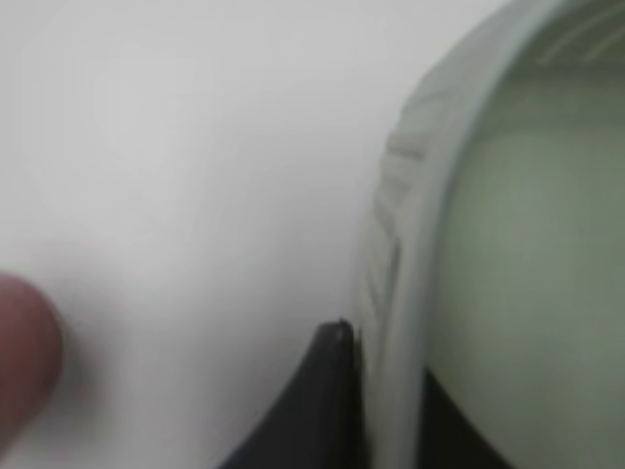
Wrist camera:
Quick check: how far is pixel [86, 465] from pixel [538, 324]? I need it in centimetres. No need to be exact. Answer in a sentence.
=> Measured in 3D, the distance from pixel [86, 465] to pixel [538, 324] is 16 centimetres.
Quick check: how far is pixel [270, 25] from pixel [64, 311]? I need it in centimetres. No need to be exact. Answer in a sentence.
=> Measured in 3D, the distance from pixel [270, 25] to pixel [64, 311] is 12 centimetres.
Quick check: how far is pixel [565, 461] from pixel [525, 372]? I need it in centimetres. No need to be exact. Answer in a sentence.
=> Measured in 3D, the distance from pixel [565, 461] to pixel [525, 372] is 3 centimetres.
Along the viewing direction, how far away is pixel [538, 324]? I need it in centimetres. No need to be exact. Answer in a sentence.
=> The camera sees pixel [538, 324] at a depth of 18 centimetres.
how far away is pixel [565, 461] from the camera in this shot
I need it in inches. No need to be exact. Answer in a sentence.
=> Pixel [565, 461] appears at a camera distance of 7 inches.
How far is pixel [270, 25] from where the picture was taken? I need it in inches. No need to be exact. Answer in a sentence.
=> The range from the camera to pixel [270, 25] is 10 inches.
